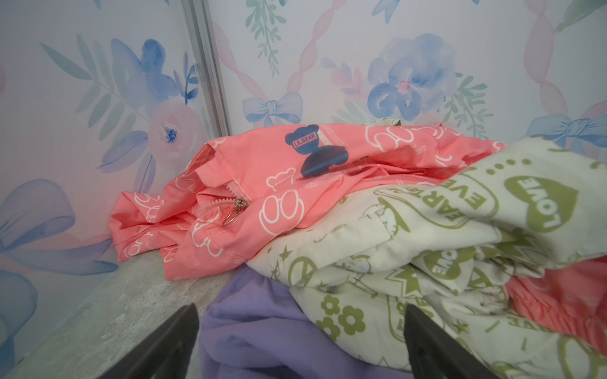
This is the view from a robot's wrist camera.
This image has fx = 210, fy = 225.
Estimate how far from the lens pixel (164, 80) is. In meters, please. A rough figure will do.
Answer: 0.36
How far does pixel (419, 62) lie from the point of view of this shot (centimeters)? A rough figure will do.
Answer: 38
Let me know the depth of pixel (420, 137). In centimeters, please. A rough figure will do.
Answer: 19
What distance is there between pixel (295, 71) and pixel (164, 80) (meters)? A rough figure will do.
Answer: 0.24
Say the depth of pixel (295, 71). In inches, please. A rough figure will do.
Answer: 17
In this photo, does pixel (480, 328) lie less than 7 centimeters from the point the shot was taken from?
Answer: Nope.
